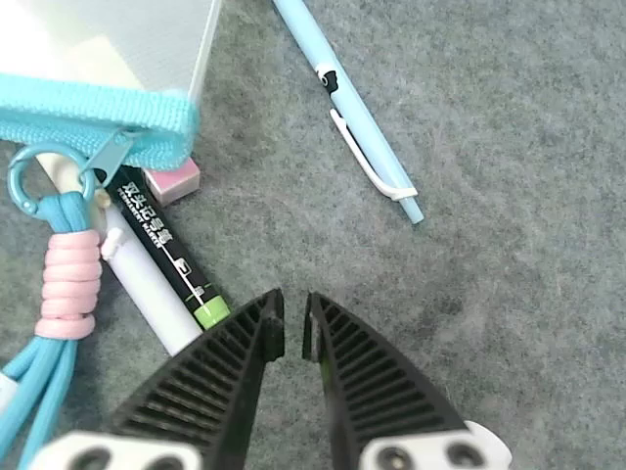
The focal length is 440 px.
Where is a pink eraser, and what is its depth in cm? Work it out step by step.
Location: (168, 186)
Edge pixels: (149, 189), (198, 175)
Apparent size = √((198 − 149)² + (189 − 175)²) = 51 px
Real size ≈ 1.8 cm
Distance from the camera = focal length × real size ÷ apparent size = 440 × 1.8 ÷ 51 = 15.5 cm
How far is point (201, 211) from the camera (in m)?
0.167
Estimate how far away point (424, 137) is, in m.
0.204
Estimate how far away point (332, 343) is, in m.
0.110
